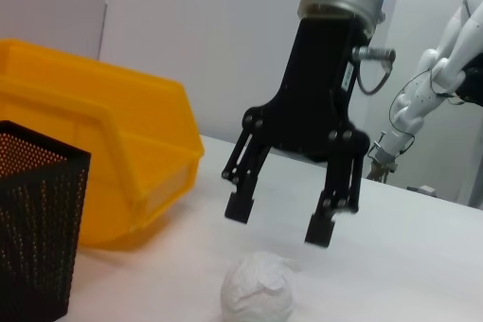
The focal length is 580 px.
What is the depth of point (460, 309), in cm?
49.5
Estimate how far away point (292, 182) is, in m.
0.71
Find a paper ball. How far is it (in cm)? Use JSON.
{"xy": [258, 292], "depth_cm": 37.1}
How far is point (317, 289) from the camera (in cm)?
47.3
